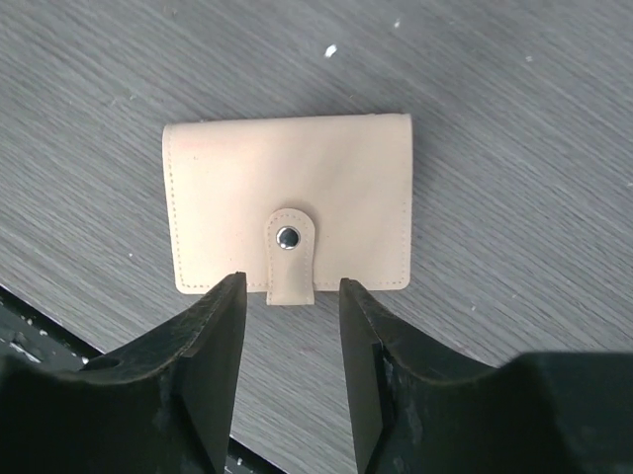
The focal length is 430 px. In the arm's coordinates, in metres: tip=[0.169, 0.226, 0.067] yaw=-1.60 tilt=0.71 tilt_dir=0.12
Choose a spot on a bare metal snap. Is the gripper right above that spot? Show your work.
Bare metal snap: pixel (287, 234)
Spot straight below the gripper: (300, 262)
Error right in the image ≈ -0.005 m
Error up in the image ≈ 0.013 m
Image right, in the arm's axes = (cos(yaw), sin(yaw)) = (cos(-1.60), sin(-1.60)) = (-0.029, -1.000)
Image up, in the arm's axes = (-sin(yaw), cos(yaw)) = (1.000, -0.029)
Move = error right · image right + error up · image up = -0.005 · (-0.029, -1.000) + 0.013 · (1.000, -0.029) = (0.013, 0.005) m
Target = tip + move = (0.169, 0.226) + (0.013, 0.005) = (0.182, 0.231) m
Distance to move = √(0.013² + 0.005²) = 0.014 m
Lined up (within 0.02 m)? 0.014 < 0.02, so yes
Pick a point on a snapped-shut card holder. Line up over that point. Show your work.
Snapped-shut card holder: pixel (290, 187)
Spot straight below the gripper: (300, 262)
Error right in the image ≈ -0.005 m
Error up in the image ≈ 0.033 m
Image right, in the arm's axes = (cos(yaw), sin(yaw)) = (cos(-1.60), sin(-1.60)) = (-0.029, -1.000)
Image up, in the arm's axes = (-sin(yaw), cos(yaw)) = (1.000, -0.029)
Move = error right · image right + error up · image up = -0.005 · (-0.029, -1.000) + 0.033 · (1.000, -0.029) = (0.033, 0.004) m
Target = tip + move = (0.169, 0.226) + (0.033, 0.004) = (0.202, 0.230) m
Distance to move = √(0.033² + 0.004²) = 0.033 m
Lined up to begin with (within 0.02 m)? 0.033 ≥ 0.02, so no
